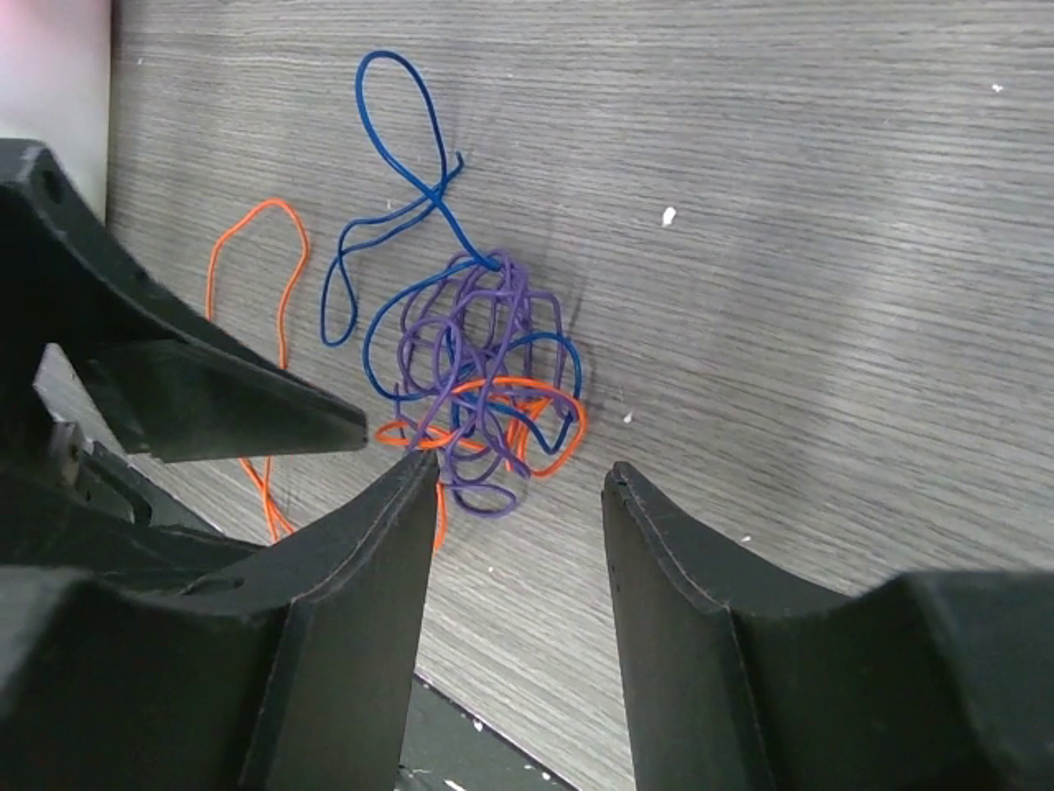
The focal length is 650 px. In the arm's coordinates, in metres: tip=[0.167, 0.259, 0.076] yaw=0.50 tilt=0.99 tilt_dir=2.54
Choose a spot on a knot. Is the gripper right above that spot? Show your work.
Knot: at (478, 379)
Going straight down, the gripper lands at: (631, 448)
Gap right in the image ≈ -0.049 m
Gap up in the image ≈ 0.020 m
Image right, in the arm's axes = (cos(yaw), sin(yaw)) = (cos(0.50), sin(0.50)) = (0.878, 0.479)
Image up, in the arm's axes = (-sin(yaw), cos(yaw)) = (-0.479, 0.878)
Move = gap right × image right + gap up × image up = -0.049 × (0.878, 0.479) + 0.020 × (-0.479, 0.878) = (-0.053, -0.006) m
New position = tip + move = (0.167, 0.259) + (-0.053, -0.006) = (0.114, 0.253) m
Distance to move = √((-0.053)² + (-0.006)²) = 0.053 m
Lined up (within 0.02 m)? 0.053 ≥ 0.02, so no
